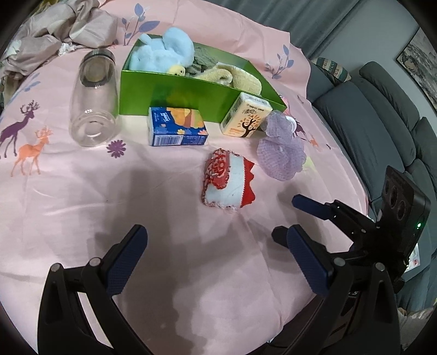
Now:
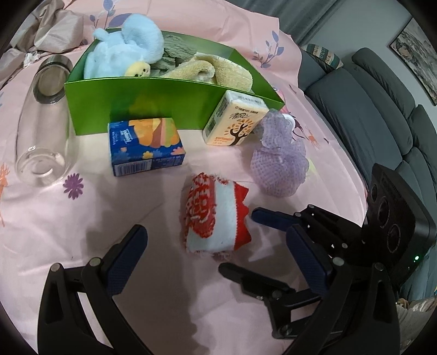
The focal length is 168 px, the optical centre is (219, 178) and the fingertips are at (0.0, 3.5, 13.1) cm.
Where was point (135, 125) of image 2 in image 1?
[171, 111]
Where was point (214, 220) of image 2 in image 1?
[228, 176]
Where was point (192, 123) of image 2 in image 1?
[212, 117]
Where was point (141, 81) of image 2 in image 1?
[178, 79]
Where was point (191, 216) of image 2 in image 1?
[210, 175]
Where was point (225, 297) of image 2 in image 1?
[232, 248]
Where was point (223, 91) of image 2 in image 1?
[238, 92]
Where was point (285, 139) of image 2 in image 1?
[286, 134]
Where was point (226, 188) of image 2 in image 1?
[237, 158]
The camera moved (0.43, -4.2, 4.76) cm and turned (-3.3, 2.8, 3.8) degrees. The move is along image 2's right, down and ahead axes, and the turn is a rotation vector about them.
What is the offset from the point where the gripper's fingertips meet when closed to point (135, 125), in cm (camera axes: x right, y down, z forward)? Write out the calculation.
Same point in image 1: (171, 111)
Lens distortion: large, but it has little effect on this depth
Corrected for the turn = (171, 111) rotated by (3.3, -2.8, -3.8) degrees = (156, 102)
Shift in y = 102 − 125 = -23 px
Pixels from centre = 102 − 178 = -76 px
Depth = (focal length × move down − pixels from centre × move ahead) ÷ shift = (168 × (-4.2) − (-76) × 4.76) ÷ (-23) = (-705.6 − (-361.76)) ÷ (-23) = -343.84 ÷ (-23) = 14.9 cm
Right of the camera ≈ -8.5 cm
Down from the camera ≈ -5.4 cm
From the fingertips = (right, down, depth) − fingertips = (-8.5, -5.4, 14.9) − (0.0, 3.5, 13.1) = (-8.5, -8.9, 1.8) cm
Between the fingers? no
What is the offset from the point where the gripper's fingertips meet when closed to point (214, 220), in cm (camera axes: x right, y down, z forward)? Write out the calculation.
Same point in image 1: (228, 176)
Lens distortion: small
Corrected for the turn = (228, 176) rotated by (3.3, -2.8, -3.8) degrees = (219, 166)
Shift in y = 166 − 220 = -54 px
Pixels from centre = 166 − 178 = -12 px
Depth = (focal length × move down − pixels from centre × move ahead) ÷ shift = (168 × (-4.2) − (-12) × 4.76) ÷ (-54) = (-705.6 − (-57.12)) ÷ (-54) = -648.48 ÷ (-54) = 12.0 cm
Right of the camera = (x − centre x) × depth ÷ focal length = (214 − 219) × 12.0 ÷ 168 = -0.4 cm
Down from the camera = (y − centre y) × depth ÷ focal length = (220 − 178) × 12.0 ÷ 168 = 3.0 cm
From the fingertips = (right, down, depth) − fingertips = (-0.4, 3.0, 12.0) − (0.0, 3.5, 13.1) = (-0.4, -0.5, -1.1) cm
Between the fingers? yes
